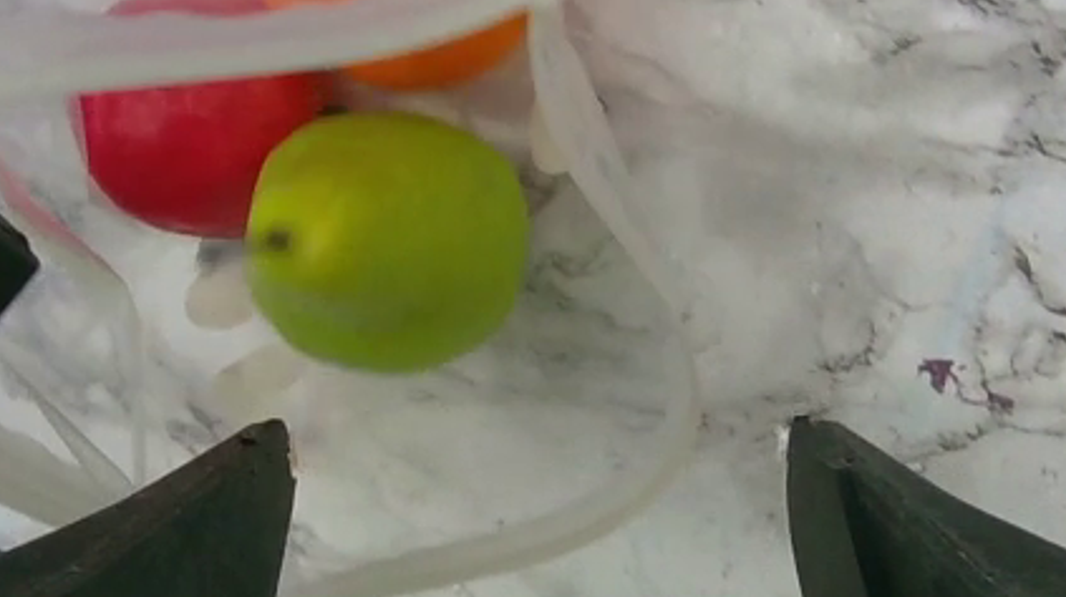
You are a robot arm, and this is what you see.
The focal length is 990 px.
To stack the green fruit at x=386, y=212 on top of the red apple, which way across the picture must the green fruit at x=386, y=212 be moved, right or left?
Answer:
left
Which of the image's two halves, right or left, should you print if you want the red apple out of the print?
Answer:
right
